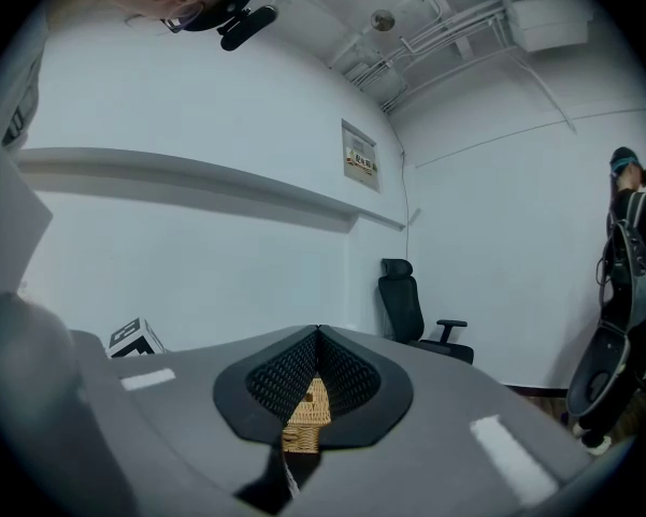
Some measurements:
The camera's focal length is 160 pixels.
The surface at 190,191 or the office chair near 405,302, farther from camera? The office chair near 405,302 is more distant.
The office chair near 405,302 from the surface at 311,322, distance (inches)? I'd say 27.7 in.
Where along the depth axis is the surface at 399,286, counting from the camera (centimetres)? Depth: 114.6 cm.
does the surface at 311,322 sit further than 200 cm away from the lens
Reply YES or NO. NO
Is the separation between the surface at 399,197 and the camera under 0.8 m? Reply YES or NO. NO
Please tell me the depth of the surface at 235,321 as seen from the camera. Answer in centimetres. The depth is 70.1 cm.
